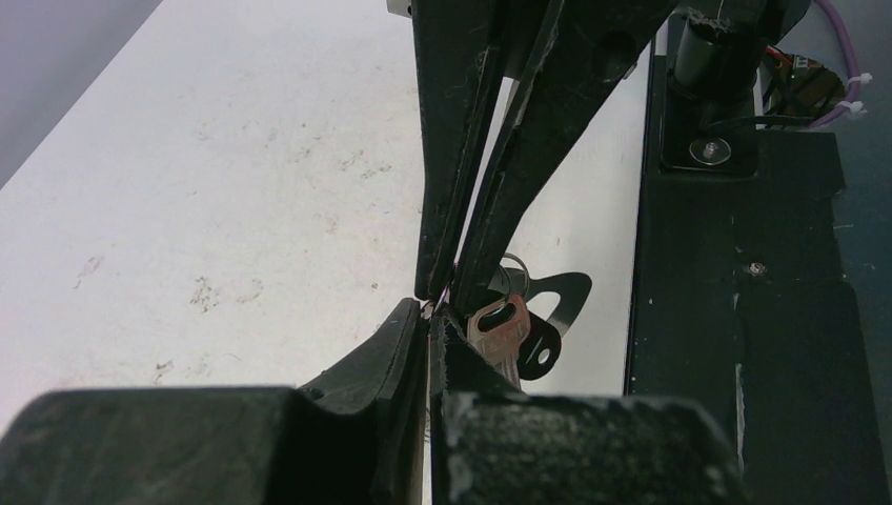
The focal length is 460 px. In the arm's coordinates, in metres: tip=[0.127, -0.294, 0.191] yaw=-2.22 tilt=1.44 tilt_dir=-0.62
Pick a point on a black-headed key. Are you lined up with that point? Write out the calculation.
Black-headed key: pixel (539, 352)
Where the gripper would land if it went straight down: (427, 309)
Offset right in the picture ≈ 0.036 m
Offset up in the picture ≈ -0.006 m
Picture right, in the arm's axes = (cos(yaw), sin(yaw)) = (cos(-2.22), sin(-2.22)) = (-0.605, -0.797)
Picture up, in the arm's axes = (-sin(yaw), cos(yaw)) = (0.797, -0.605)
Move = offset right × picture right + offset up × picture up = 0.036 × (-0.605, -0.797) + (-0.006) × (0.797, -0.605) = (-0.027, -0.025) m
Target = tip + move = (0.127, -0.294) + (-0.027, -0.025) = (0.100, -0.319) m
Distance to move = √((-0.027)² + (-0.025)²) = 0.037 m
Lined up (within 0.02 m)? 0.037 ≥ 0.02, so no
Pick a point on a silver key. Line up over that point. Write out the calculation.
Silver key: pixel (500, 326)
Where the gripper would land if it went straight down: (427, 309)
Offset right in the picture ≈ 0.023 m
Offset up in the picture ≈ -0.006 m
Picture right, in the arm's axes = (cos(yaw), sin(yaw)) = (cos(-2.22), sin(-2.22)) = (-0.605, -0.797)
Picture up, in the arm's axes = (-sin(yaw), cos(yaw)) = (0.797, -0.605)
Move = offset right × picture right + offset up × picture up = 0.023 × (-0.605, -0.797) + (-0.006) × (0.797, -0.605) = (-0.019, -0.015) m
Target = tip + move = (0.127, -0.294) + (-0.019, -0.015) = (0.108, -0.309) m
Distance to move = √((-0.019)² + (-0.015)²) = 0.024 m
Lined up before moving (within 0.02 m)? 0.024 ≥ 0.02, so no
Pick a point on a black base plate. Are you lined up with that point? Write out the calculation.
Black base plate: pixel (736, 347)
Where the gripper would land if it went straight down: (427, 309)
Offset right in the picture ≈ 0.167 m
Offset up in the picture ≈ 0.044 m (measured in the arm's xy plane; from this camera angle, the point appears below the landing spot)
Picture right, in the arm's axes = (cos(yaw), sin(yaw)) = (cos(-2.22), sin(-2.22)) = (-0.605, -0.797)
Picture up, in the arm's axes = (-sin(yaw), cos(yaw)) = (0.797, -0.605)
Move = offset right × picture right + offset up × picture up = 0.167 × (-0.605, -0.797) + 0.044 × (0.797, -0.605) = (-0.066, -0.160) m
Target = tip + move = (0.127, -0.294) + (-0.066, -0.160) = (0.061, -0.454) m
Distance to move = √((-0.066)² + (-0.160)²) = 0.173 m
Lined up (within 0.02 m)? 0.173 ≥ 0.02, so no
